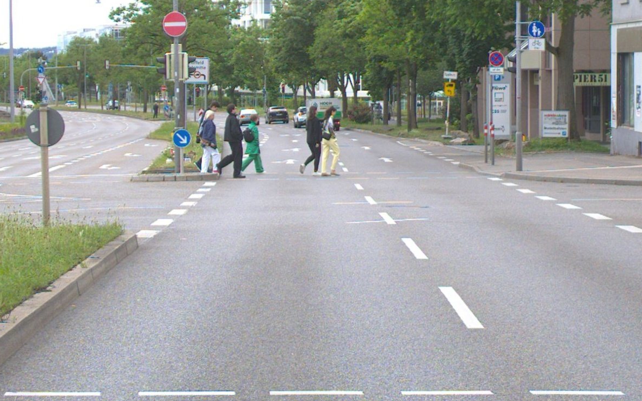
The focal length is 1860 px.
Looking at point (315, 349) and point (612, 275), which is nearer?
point (315, 349)

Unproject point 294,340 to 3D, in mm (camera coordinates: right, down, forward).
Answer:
(-177, 929, 12455)

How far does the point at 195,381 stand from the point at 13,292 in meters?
2.65

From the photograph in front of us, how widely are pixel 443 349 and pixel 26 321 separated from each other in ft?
8.79

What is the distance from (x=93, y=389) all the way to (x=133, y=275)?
6660 mm

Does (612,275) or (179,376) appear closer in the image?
(179,376)

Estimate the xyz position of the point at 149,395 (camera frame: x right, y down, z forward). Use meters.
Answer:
(-0.92, 1.05, 10.11)

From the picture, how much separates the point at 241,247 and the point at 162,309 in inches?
254

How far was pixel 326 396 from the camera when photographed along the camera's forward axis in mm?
10056

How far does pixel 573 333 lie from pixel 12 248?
4.59 meters

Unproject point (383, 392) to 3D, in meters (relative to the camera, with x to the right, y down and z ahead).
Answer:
(0.35, 1.05, 10.29)

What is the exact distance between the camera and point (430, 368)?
446 inches

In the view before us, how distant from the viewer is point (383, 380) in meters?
10.8

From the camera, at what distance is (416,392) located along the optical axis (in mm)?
10293

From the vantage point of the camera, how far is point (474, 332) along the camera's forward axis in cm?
1299

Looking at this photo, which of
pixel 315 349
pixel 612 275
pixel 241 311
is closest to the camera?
pixel 315 349

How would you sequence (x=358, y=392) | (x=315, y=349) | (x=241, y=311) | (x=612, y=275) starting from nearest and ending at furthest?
1. (x=358, y=392)
2. (x=315, y=349)
3. (x=241, y=311)
4. (x=612, y=275)

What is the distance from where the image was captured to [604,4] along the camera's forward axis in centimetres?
6038

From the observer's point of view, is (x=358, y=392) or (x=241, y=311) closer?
(x=358, y=392)

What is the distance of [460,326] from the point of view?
13.4 meters

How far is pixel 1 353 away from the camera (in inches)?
421

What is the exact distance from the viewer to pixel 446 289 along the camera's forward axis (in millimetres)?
16113

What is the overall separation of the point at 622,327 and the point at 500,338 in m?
1.21
